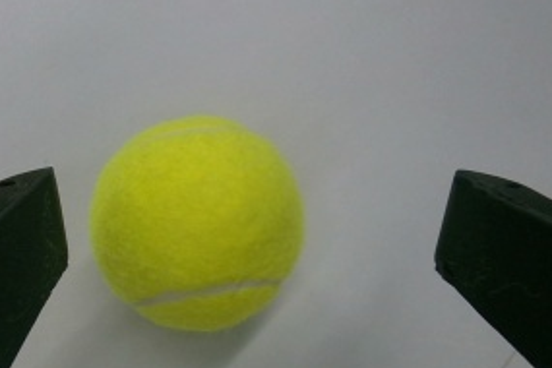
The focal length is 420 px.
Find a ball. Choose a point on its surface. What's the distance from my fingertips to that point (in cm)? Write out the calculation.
Where the fingertips would meet: pixel (243, 206), depth ≈ 10.8 cm
Ball: pixel (196, 223), depth ≈ 10.4 cm
Ahead = object depth - fingertip depth = 10.4 - 10.8 = -0.4 cm
Right of the fingertips ≈ -1.2 cm
Down from the fingertips ≈ 0.4 cm
Total distance = √(ahead² + right² + down²) = √((-0.4)² + (-1.2)² + 0.4²) = 1.3 cm
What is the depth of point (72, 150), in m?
0.171
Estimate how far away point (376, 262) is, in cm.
17.4
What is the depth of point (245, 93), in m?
0.191
